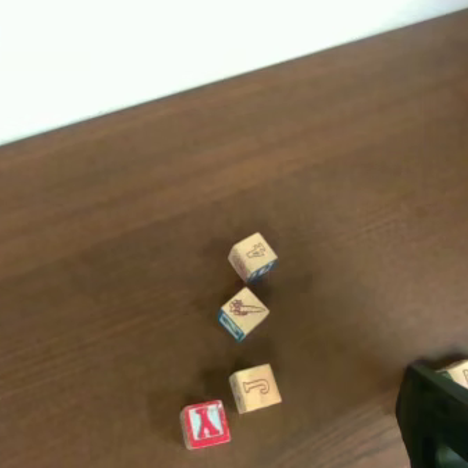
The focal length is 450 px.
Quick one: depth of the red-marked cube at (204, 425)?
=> The red-marked cube at (204, 425) sits 33.8 cm from the camera.
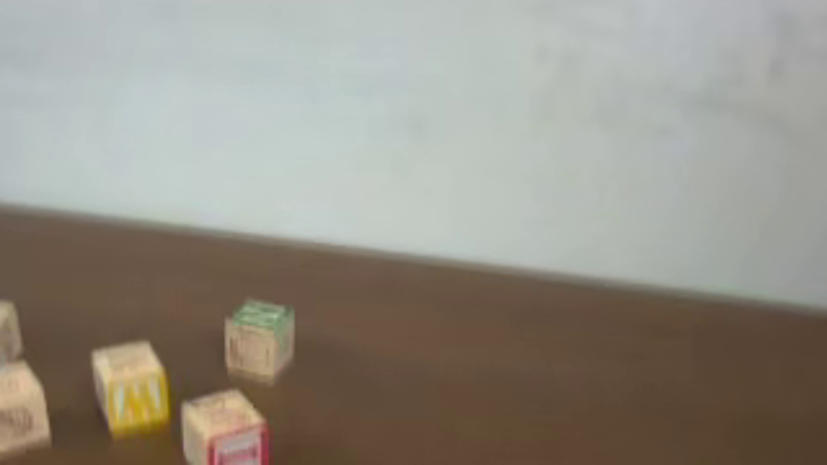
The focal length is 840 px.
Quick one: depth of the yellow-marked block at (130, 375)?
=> The yellow-marked block at (130, 375) sits 41.1 cm from the camera.
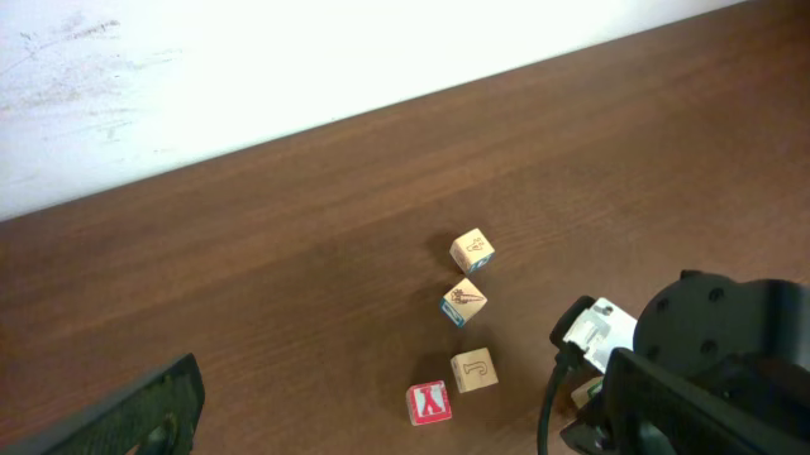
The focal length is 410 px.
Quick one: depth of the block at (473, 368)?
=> The block at (473, 368) sits 35.5 cm from the camera.
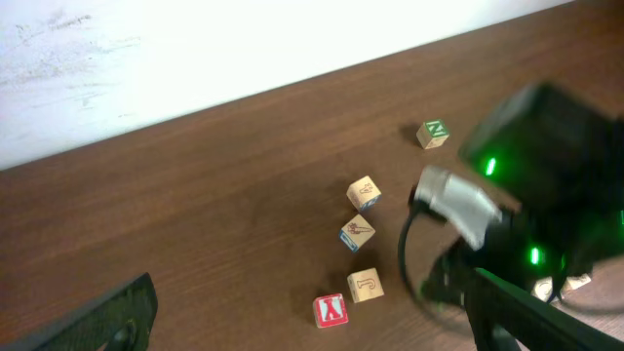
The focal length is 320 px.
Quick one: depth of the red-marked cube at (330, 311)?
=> The red-marked cube at (330, 311) sits 33.8 cm from the camera.
